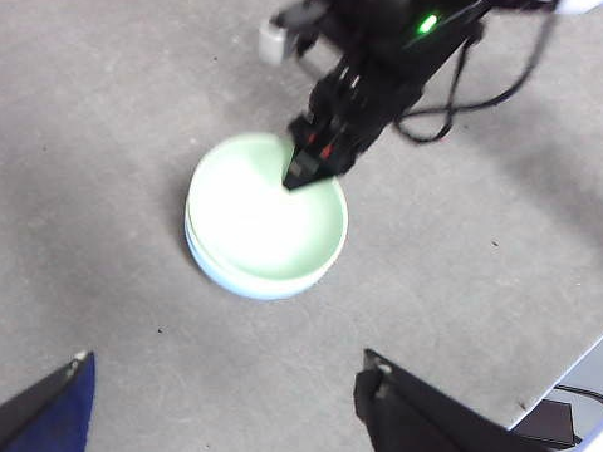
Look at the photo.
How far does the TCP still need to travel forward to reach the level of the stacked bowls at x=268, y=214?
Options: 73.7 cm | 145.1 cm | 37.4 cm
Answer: 37.4 cm
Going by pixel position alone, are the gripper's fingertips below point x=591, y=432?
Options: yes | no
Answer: no
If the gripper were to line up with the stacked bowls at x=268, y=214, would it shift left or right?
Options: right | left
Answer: right
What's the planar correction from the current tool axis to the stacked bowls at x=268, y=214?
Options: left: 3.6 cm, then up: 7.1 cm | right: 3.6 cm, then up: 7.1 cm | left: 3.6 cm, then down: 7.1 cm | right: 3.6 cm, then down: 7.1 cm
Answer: right: 3.6 cm, then down: 7.1 cm
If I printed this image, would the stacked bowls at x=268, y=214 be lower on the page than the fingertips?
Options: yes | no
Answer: no
